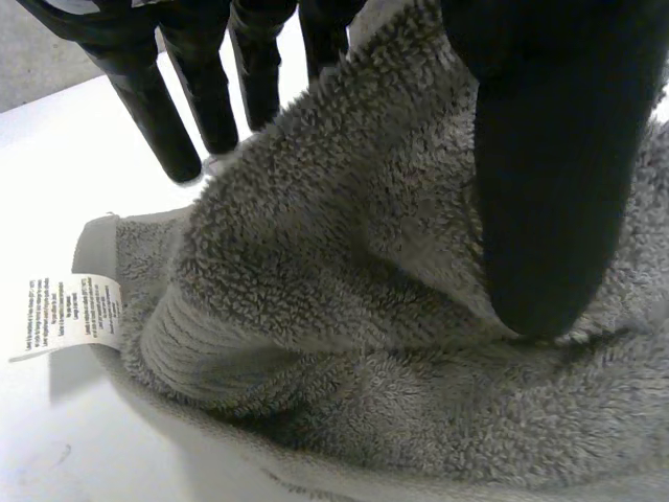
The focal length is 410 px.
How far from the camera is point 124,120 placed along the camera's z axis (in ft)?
1.41

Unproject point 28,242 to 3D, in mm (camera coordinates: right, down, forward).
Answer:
(-221, -9, 292)

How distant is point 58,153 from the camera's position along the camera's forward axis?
396mm

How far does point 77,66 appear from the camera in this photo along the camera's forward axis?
1.812 ft

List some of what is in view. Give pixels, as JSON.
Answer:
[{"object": "white printed care label", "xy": [66, 315]}]

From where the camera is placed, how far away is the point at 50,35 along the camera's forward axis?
1.717ft

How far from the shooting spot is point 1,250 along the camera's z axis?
28.8cm

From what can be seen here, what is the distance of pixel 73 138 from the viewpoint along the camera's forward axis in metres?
0.42

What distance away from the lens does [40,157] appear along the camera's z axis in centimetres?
39.7

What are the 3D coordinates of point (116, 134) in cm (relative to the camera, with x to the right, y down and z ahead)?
(-21.9, -12.0, 40.7)

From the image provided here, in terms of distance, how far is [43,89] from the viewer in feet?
1.78
